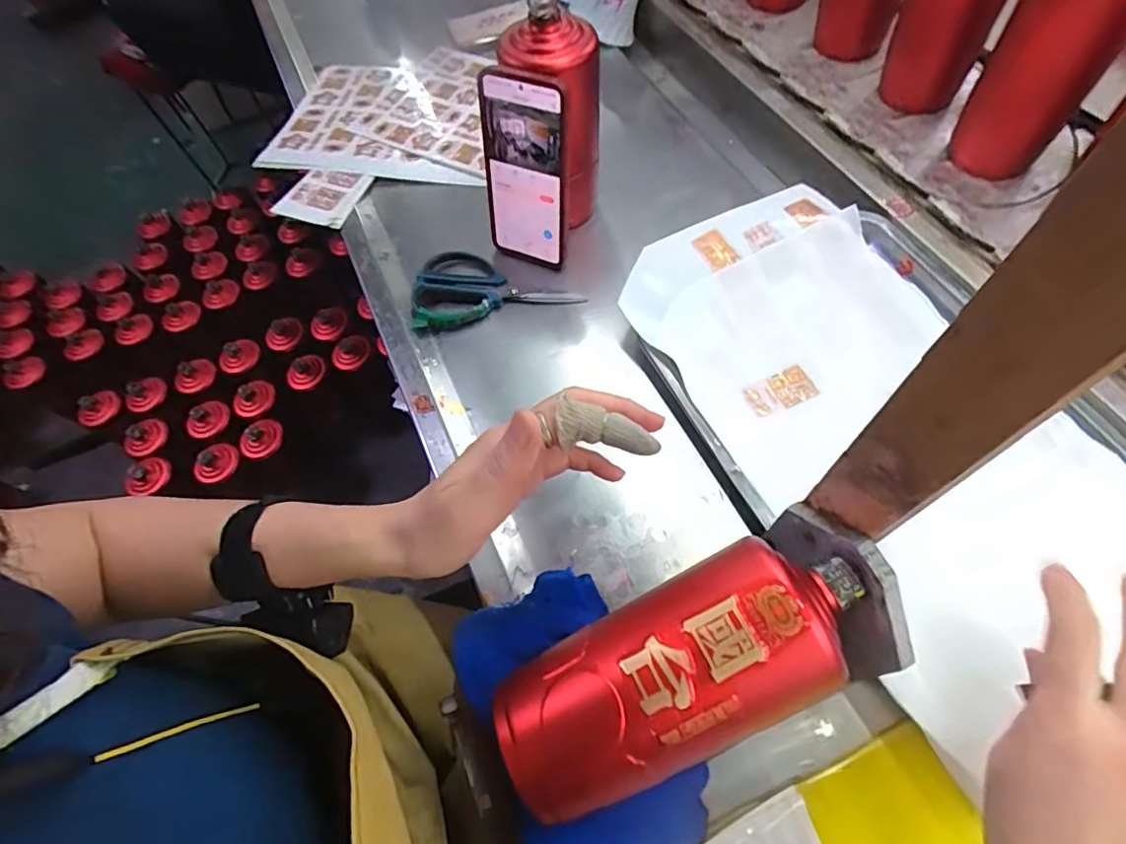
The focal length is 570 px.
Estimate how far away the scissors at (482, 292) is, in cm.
55.4
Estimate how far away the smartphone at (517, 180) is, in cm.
51.0
